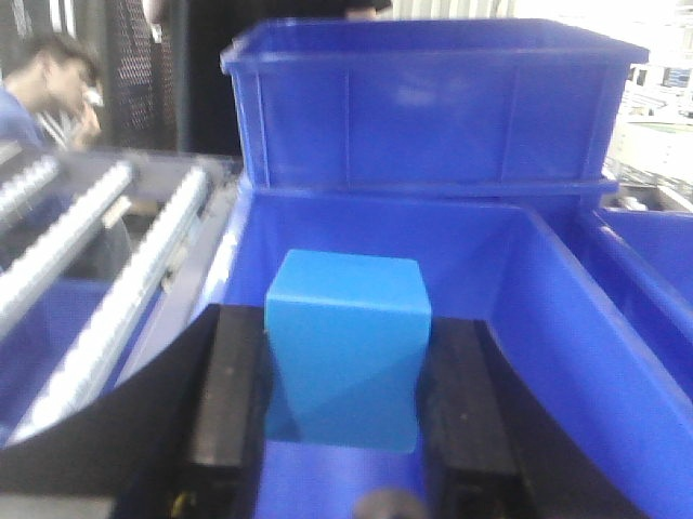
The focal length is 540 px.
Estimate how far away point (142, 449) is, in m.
0.069
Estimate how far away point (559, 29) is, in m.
0.782
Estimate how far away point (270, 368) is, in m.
0.115
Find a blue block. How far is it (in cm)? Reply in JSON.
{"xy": [348, 316], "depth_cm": 11.6}
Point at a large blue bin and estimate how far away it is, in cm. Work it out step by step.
Position in the image: (448, 105)
Edge pixels: (238, 108), (617, 106)
Span in the image = sqrt((617 - 238)^2 + (108 - 106)^2) = 379 px
Physical span: about 43.0 cm
Depth = focal length * physical span / span in the image = 540 * 43.0 / 379 = 61.3 cm
